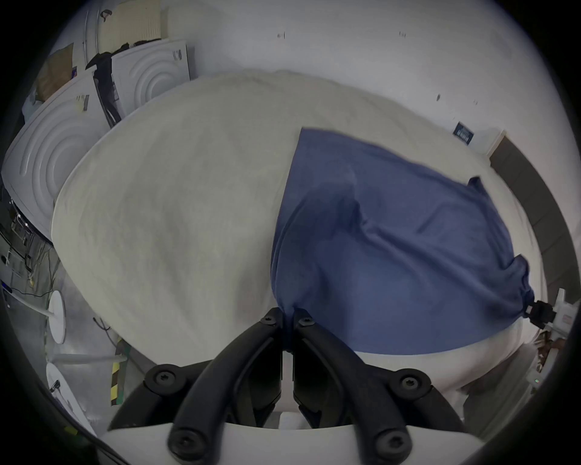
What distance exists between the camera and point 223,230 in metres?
0.160

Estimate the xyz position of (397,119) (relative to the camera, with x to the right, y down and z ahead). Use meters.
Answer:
(0.363, -0.387, 0.426)

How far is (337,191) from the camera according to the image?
0.647 feet

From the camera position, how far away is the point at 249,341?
0.070 meters

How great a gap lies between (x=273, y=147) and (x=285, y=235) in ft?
0.488

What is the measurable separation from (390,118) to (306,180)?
47.5cm

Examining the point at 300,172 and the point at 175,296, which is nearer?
the point at 175,296

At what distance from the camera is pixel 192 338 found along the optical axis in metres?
0.109

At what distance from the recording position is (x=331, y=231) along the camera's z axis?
0.567 feet

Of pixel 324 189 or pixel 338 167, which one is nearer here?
pixel 324 189

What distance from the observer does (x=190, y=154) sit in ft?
0.711

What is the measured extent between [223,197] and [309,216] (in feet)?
0.316

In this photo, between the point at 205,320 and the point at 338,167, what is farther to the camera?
the point at 338,167

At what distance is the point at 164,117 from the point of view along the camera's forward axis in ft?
0.968

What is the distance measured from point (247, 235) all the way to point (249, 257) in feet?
0.074

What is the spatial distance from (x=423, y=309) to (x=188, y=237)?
26.4 centimetres

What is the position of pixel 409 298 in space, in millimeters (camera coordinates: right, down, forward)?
(128, 70, 148)

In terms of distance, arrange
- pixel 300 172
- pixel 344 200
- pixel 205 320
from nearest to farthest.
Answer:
pixel 205 320 < pixel 344 200 < pixel 300 172

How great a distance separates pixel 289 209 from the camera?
180 millimetres

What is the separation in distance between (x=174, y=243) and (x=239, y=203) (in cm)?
8.0

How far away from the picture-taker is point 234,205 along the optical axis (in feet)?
0.577

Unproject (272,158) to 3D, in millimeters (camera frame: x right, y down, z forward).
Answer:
(-25, -102, 220)

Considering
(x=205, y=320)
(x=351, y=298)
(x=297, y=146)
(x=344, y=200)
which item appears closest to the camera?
(x=205, y=320)
